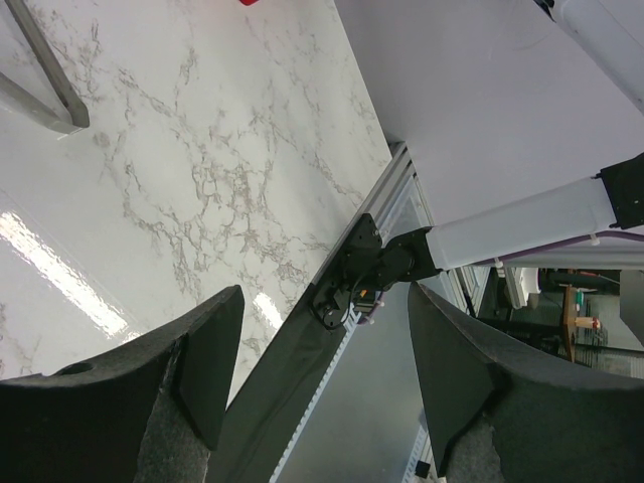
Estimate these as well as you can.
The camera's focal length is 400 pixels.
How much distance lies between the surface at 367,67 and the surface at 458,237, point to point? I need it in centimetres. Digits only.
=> 38.6
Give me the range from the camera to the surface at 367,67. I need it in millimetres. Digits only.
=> 699
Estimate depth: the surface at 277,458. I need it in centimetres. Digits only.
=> 47.3
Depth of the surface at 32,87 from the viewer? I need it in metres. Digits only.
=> 0.286
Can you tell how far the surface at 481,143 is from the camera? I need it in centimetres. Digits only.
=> 70.8
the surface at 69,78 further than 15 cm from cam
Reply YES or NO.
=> YES.
